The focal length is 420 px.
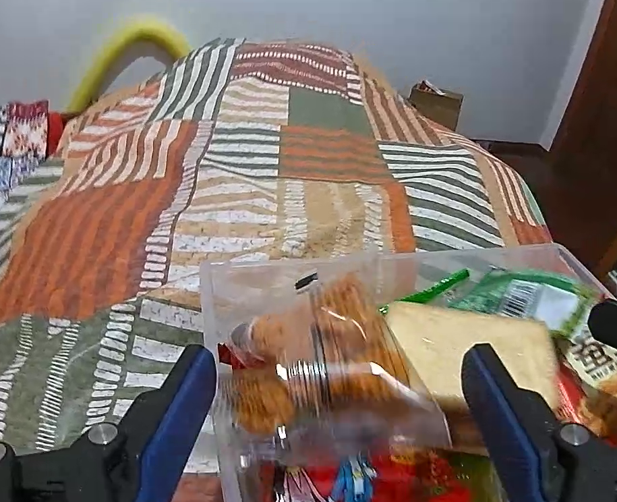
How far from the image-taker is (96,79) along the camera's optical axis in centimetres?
123.0

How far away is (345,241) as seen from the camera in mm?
313

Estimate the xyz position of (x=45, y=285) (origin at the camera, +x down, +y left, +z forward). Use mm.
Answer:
(28, 207, 277)

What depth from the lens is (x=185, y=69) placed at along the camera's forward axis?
55.5cm

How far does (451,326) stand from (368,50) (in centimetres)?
157.7

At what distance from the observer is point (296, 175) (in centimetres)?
39.7

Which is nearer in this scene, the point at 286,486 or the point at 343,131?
the point at 286,486

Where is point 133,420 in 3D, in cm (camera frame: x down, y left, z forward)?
(3.7, 3.9, 8.0)

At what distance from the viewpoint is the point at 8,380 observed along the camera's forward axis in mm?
199

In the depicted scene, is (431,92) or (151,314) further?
(431,92)

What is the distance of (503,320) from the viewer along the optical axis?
0.165 metres

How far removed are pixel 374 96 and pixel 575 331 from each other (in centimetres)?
50.9

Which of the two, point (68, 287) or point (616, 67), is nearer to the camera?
point (68, 287)

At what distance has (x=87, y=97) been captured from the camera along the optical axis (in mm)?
1256

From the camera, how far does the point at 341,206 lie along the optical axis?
0.351m

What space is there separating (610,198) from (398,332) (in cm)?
212.7

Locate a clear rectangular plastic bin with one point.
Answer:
[232,489]

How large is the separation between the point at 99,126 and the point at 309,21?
112.1cm
